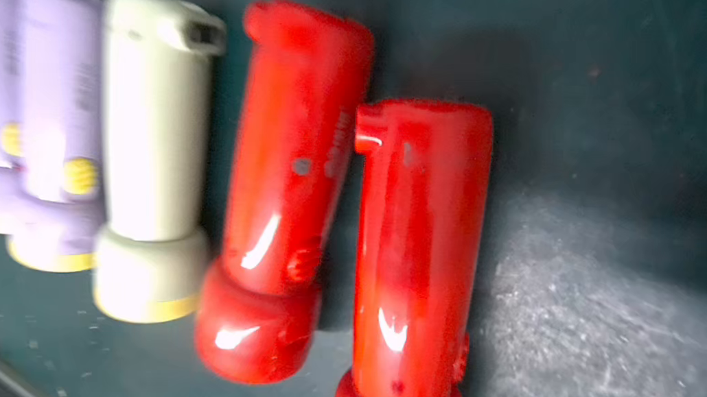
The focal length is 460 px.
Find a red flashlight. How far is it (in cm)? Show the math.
Pixel: (309, 70)
Endpoints: (253, 383), (313, 9)
Size in the image = sqrt((313 - 253)^2 + (383 - 9)^2) = 379 px
True size ≈ 11.8 cm
Distance from the camera = focal length * true size / size in the image = 460 * 11.8 / 379 = 14.3 cm
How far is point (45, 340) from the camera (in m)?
0.351
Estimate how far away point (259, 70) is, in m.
0.145
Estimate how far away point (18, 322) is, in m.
0.367
